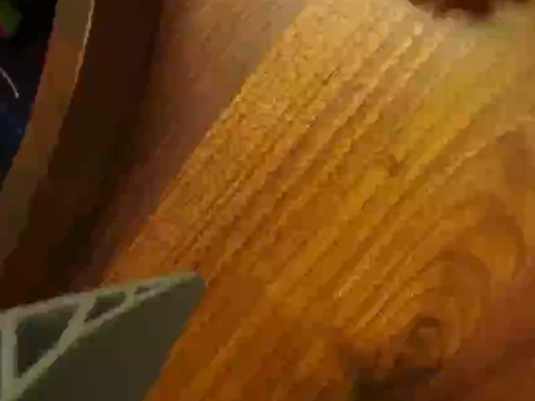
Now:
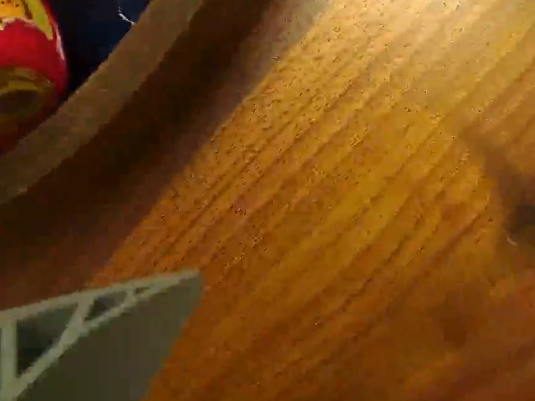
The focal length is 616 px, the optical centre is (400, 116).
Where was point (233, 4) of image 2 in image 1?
[69, 207]
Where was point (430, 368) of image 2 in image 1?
out of view
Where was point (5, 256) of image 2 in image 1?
out of view
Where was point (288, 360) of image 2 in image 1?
out of view
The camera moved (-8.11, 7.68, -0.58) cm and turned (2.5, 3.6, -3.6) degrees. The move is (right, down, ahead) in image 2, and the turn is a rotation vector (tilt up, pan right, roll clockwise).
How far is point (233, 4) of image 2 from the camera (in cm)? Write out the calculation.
In image 1: (69, 207)
Lens distortion: too large to triangulate
Depth ≈ 22.2 cm
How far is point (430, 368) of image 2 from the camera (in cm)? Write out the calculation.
In image 1: out of view, so can't triangulate
Depth ≈ 23.1 cm
